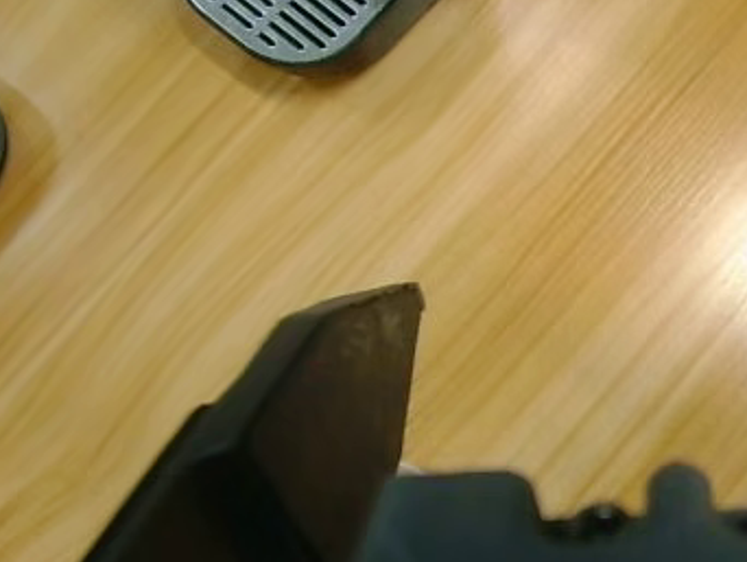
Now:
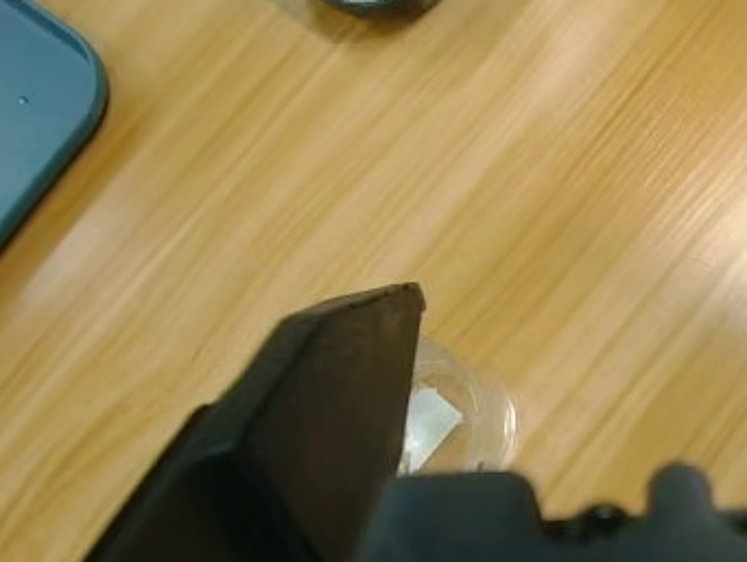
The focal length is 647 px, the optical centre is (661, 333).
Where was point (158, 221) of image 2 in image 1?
[61, 294]
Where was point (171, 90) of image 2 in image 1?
[77, 142]
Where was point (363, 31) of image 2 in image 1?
[298, 84]
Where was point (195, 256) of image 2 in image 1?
[102, 335]
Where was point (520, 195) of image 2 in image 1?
[471, 277]
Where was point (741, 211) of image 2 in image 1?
[711, 302]
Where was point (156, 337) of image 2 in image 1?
[58, 425]
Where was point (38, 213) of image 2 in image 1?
out of view
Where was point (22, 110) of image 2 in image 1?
out of view
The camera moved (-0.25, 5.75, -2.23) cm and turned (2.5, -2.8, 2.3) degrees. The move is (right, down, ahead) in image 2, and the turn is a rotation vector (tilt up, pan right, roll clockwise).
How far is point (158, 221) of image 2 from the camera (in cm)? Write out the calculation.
In image 1: (61, 294)
Lens distortion: too large to triangulate
Depth ≈ 30.2 cm
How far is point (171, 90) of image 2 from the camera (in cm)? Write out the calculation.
In image 1: (77, 142)
Lens distortion: too large to triangulate
Depth ≈ 31.0 cm
